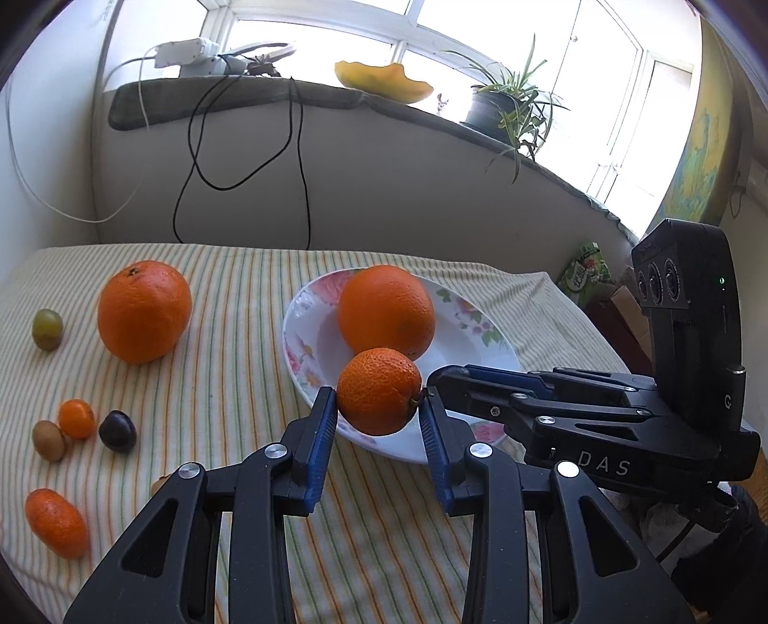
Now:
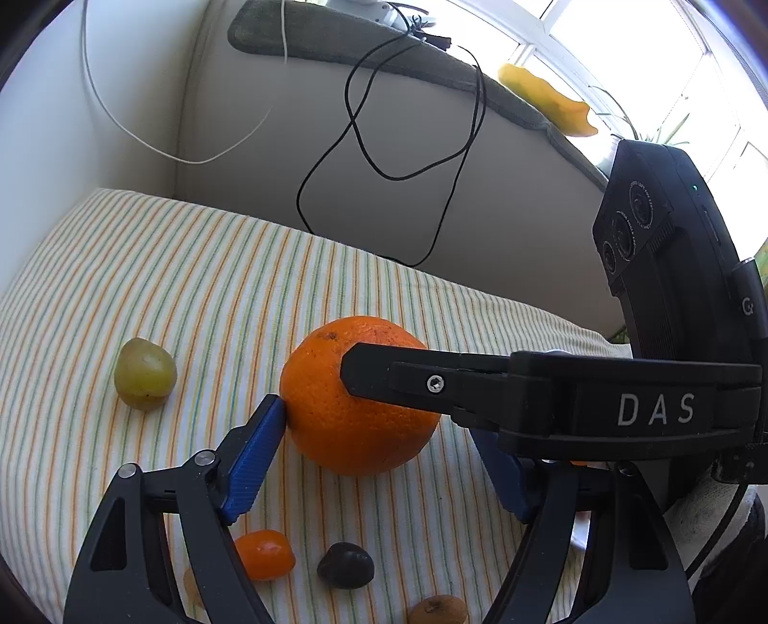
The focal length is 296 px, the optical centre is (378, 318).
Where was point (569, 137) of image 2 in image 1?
[402, 101]
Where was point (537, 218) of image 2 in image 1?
[396, 184]
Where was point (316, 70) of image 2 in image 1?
[169, 128]
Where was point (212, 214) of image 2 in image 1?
[101, 247]
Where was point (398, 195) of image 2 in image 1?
[258, 205]
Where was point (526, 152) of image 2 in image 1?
[357, 129]
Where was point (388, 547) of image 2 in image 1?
[158, 431]
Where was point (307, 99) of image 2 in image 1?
[169, 151]
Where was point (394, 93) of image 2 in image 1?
[227, 124]
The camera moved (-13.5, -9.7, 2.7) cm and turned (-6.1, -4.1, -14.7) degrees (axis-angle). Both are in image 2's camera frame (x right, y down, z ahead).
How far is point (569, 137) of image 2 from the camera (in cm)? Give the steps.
Same point in image 1: (402, 101)
Lens distortion: too large to triangulate
Estimated depth ≈ 32.9 cm
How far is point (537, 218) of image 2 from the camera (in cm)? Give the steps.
Same point in image 1: (396, 184)
Lens distortion: too large to triangulate
Estimated depth ≈ 42.2 cm
